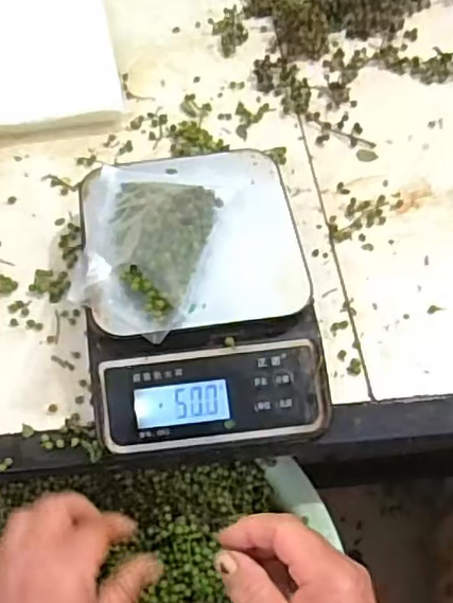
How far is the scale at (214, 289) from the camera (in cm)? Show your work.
Opposite edges: (204, 155), (204, 449)
Actual span ≈ 20.4 cm
Span in pixels = 449 − 155 = 294 px
Focal length ≈ 660 px
Depth = focal length × actual span ÷ span in pixels = 660 × 20.4 ÷ 294 = 45.8 cm
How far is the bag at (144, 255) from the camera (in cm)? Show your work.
Opposite edges: (158, 180), (124, 335)
Actual span ≈ 10.5 cm
Span in pixels = √((158 − 124)² + (335 − 180)²) = 159 px
Depth = focal length × actual span ÷ span in pixels = 660 × 10.5 ÷ 159 = 43.6 cm
